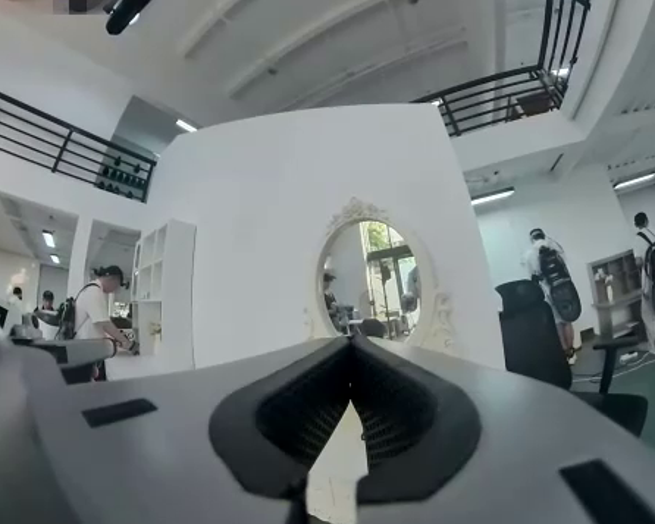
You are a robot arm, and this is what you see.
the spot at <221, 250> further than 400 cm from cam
No
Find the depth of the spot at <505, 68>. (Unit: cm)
243.4 cm
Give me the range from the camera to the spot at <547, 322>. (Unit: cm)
86.2 cm
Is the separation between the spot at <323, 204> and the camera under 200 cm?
Yes
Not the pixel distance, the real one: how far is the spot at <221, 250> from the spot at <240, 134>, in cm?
99.4 cm
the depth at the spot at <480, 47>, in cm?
244.4 cm
